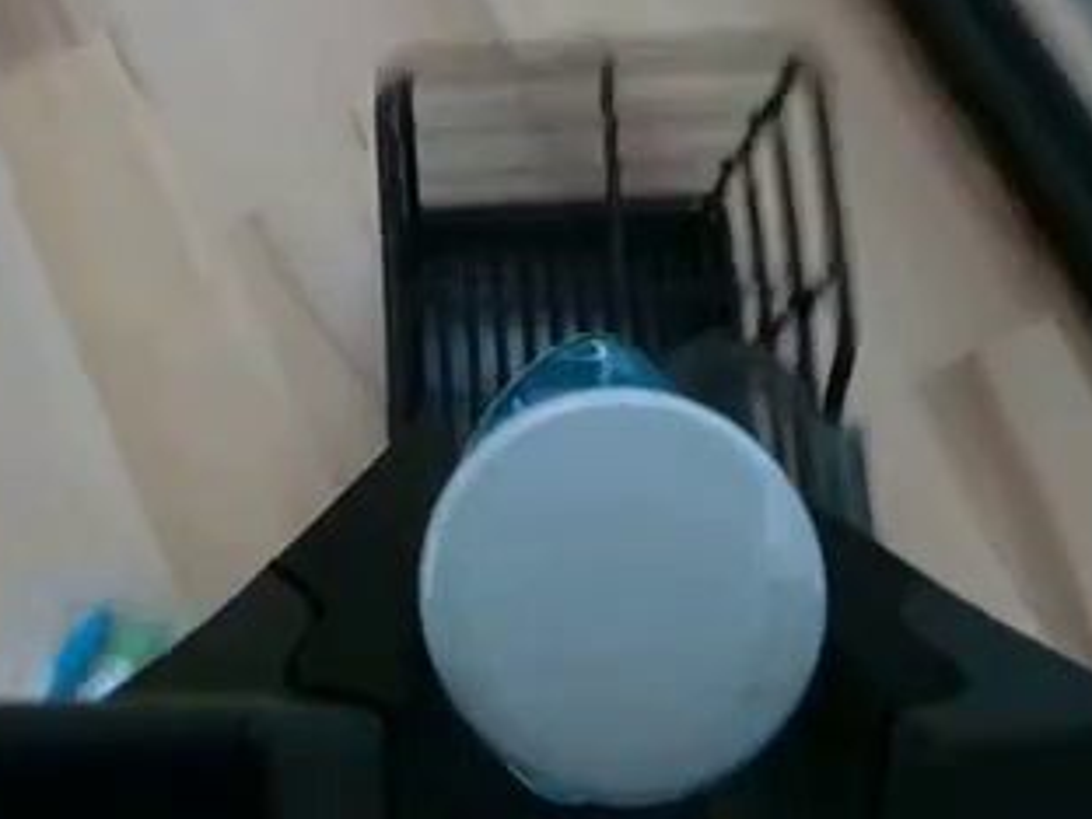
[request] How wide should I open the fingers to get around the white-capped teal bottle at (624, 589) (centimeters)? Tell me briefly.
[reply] It's about 2.4 centimeters across.
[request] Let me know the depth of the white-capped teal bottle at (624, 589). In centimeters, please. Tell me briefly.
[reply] Roughly 6.6 centimeters.
